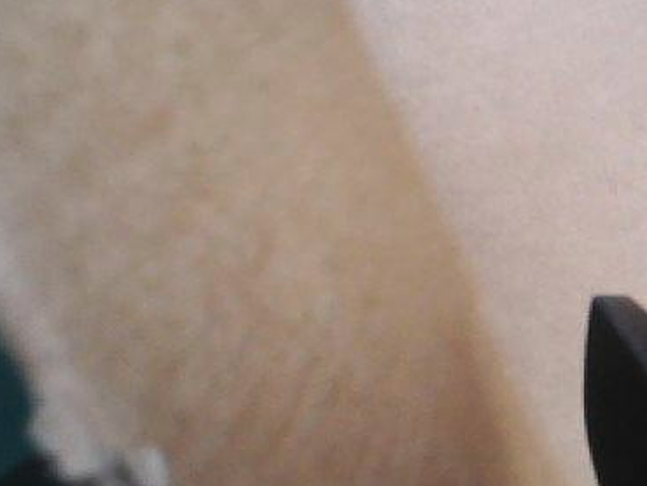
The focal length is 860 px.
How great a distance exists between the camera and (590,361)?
4.59 inches

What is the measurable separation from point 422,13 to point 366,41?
0.039 ft

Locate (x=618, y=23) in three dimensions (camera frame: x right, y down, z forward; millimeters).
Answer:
(58, -43, 162)

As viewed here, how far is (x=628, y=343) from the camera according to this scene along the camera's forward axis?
0.100 m

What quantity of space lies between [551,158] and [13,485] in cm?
12.0

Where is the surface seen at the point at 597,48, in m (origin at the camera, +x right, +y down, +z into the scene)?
(0.054, -0.038, 0.164)

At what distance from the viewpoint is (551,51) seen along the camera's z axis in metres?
0.163

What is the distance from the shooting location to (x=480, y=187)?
0.171m

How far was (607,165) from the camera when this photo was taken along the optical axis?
17.2cm

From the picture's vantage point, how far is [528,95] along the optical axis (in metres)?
0.166

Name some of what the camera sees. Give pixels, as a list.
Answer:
- brown wall [201,200]

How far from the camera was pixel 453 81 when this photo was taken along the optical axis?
164 millimetres

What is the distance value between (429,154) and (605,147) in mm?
37

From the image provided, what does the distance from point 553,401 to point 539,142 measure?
58mm

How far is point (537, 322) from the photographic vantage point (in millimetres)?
182
